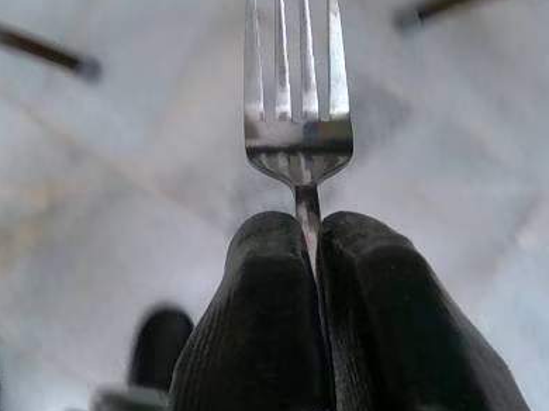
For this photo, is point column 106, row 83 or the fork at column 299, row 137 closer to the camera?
the fork at column 299, row 137
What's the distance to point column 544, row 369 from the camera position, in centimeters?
about 68.2 centimeters
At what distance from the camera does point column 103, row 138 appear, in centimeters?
about 67.6 centimeters
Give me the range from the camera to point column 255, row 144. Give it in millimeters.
about 117 millimeters
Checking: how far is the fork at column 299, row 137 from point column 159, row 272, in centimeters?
about 56.4 centimeters
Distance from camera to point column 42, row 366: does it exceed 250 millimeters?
yes
